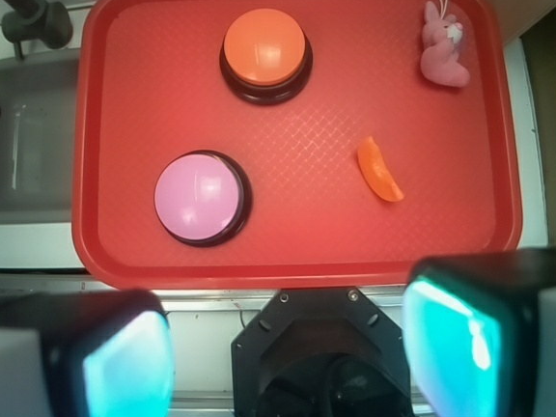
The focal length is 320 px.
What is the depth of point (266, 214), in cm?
29.2
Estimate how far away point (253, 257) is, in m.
0.288
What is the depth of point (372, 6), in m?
0.314
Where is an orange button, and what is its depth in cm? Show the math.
Location: (264, 48)
Opposite edges: (224, 40), (305, 54)
Size in pixels = √((305 - 224)² + (54 - 40)²) = 82 px
Actual size ≈ 7.1 cm
Distance = focal length × actual size / size in pixels = 320 × 7.1 / 82 = 27.7 cm
